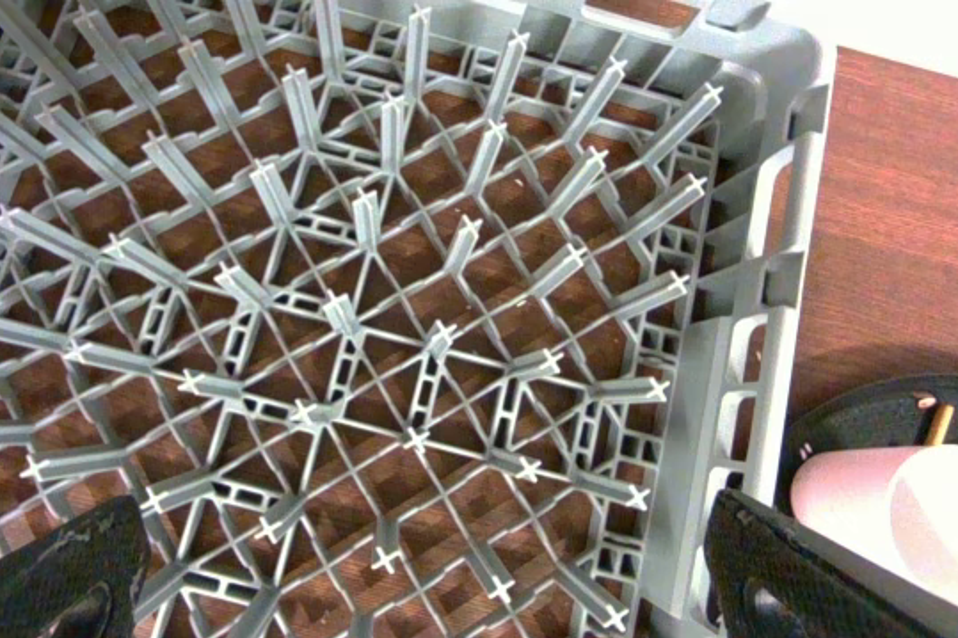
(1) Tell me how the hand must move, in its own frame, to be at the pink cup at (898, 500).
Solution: right 230 mm, down 130 mm, forward 143 mm
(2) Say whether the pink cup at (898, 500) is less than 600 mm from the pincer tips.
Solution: yes
